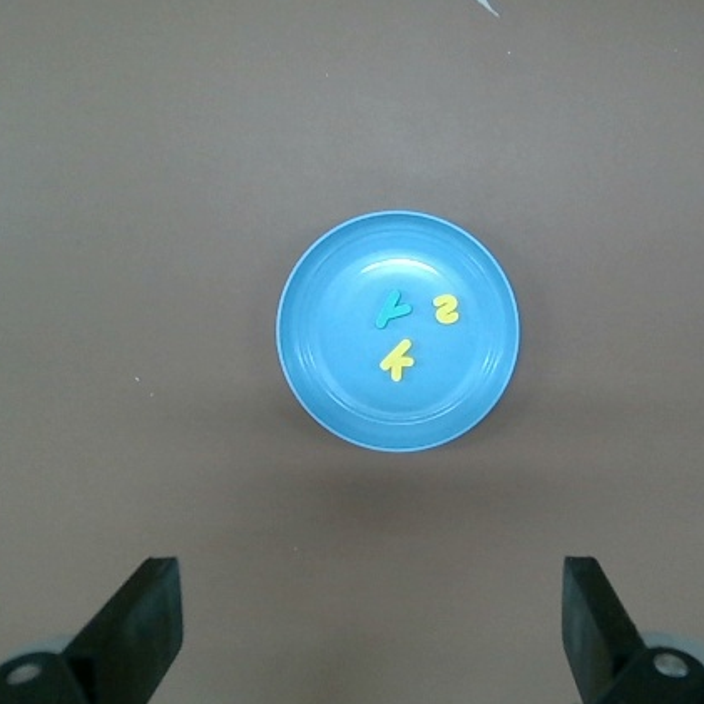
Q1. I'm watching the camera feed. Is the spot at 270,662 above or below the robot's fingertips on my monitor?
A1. Below.

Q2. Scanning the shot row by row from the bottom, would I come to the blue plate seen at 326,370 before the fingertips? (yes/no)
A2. No.

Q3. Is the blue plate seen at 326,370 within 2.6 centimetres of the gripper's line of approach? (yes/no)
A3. No

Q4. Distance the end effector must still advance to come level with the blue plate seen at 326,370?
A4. About 380 millimetres.

